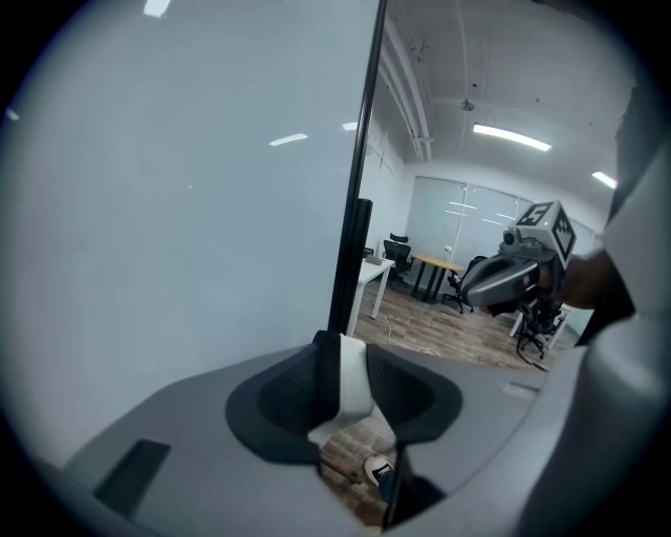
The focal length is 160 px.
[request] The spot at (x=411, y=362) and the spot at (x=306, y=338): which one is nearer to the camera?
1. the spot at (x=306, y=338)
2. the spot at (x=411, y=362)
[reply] 2
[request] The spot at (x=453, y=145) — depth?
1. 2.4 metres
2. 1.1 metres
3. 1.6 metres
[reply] 1
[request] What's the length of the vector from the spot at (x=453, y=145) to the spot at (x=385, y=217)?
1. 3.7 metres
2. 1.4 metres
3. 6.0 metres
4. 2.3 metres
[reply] 4
